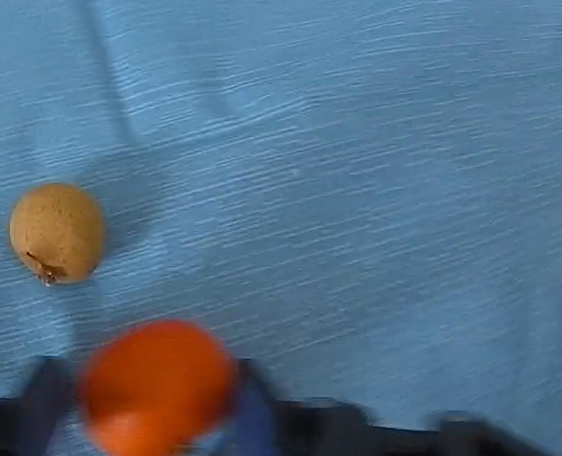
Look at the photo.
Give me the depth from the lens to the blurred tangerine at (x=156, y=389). 13 centimetres
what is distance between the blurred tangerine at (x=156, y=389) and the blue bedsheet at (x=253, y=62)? 11 centimetres
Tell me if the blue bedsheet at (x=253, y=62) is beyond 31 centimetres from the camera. Nope
